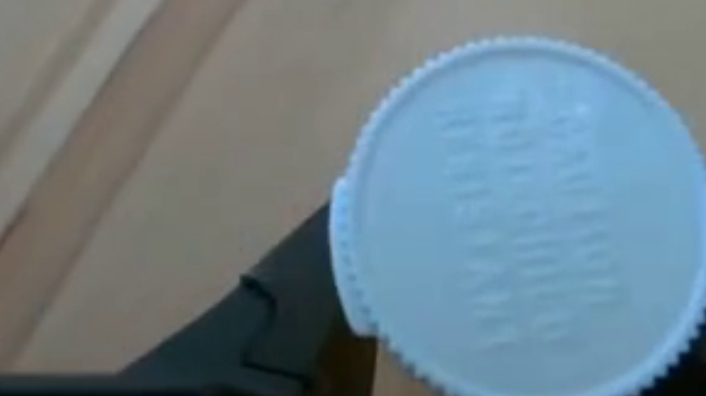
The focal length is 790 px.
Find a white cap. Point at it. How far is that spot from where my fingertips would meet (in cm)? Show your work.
Where the fingertips would meet: pixel (474, 223), depth ≈ 11.0 cm
White cap: pixel (524, 199), depth ≈ 5.7 cm
Ahead = object depth - fingertip depth = 5.7 - 11.0 = -5.3 cm
Right of the fingertips ≈ -0.1 cm
Down from the fingertips ≈ -1.1 cm
Total distance = √(ahead² + right² + down²) = √((-5.3)² + (-0.1)² + (-1.1)²) = 5.4 cm
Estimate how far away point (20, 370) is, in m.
0.117
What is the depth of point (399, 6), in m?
0.136
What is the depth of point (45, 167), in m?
0.125
